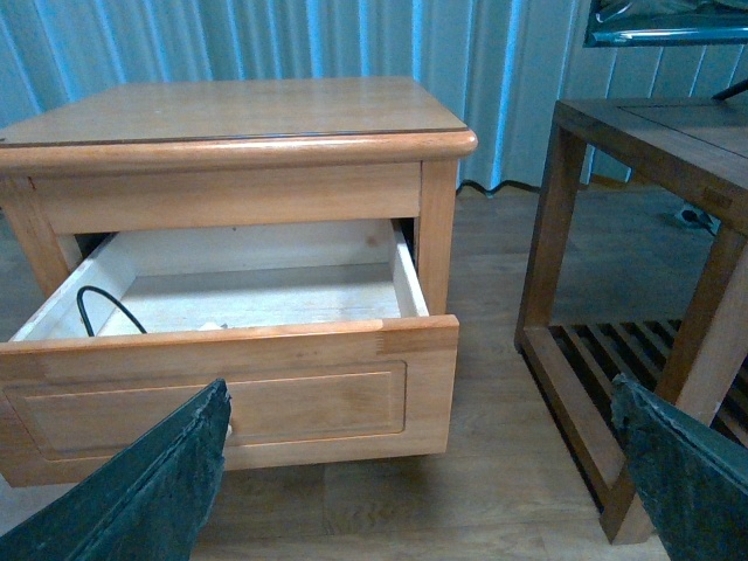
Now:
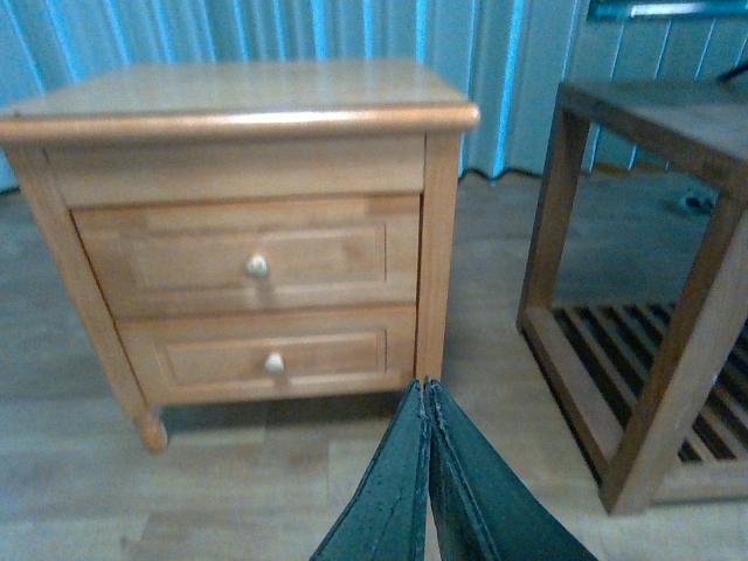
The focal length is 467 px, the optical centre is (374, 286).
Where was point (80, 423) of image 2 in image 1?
hidden
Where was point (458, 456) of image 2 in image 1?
on the gripper
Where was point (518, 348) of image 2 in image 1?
[516, 367]
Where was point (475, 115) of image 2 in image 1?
[471, 140]
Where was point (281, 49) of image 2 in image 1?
[277, 65]
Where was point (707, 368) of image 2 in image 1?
[711, 397]
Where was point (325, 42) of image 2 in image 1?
[321, 57]
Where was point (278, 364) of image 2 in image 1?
hidden
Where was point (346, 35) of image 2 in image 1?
[342, 50]
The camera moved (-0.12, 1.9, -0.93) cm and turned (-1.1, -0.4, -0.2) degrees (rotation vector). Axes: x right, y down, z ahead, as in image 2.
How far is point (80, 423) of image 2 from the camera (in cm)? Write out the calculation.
In image 1: hidden, so can't triangulate
Depth ~ 74.7 cm
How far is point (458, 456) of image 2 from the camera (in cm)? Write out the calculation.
In image 1: it moves with the camera, so can't triangulate
Depth ~ 7.5 cm
